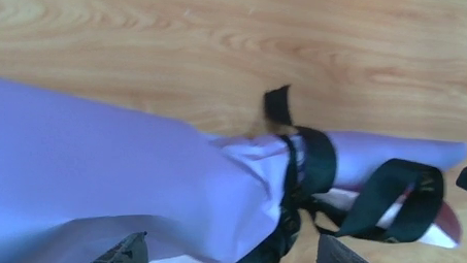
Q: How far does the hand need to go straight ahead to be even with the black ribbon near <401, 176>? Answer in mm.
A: Approx. 126 millimeters
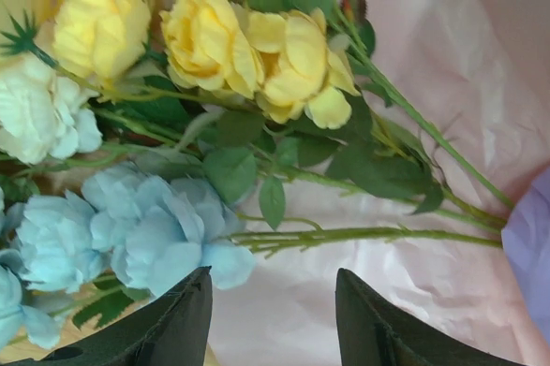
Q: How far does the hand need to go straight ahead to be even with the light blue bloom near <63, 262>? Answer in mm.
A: Approx. 28 millimeters
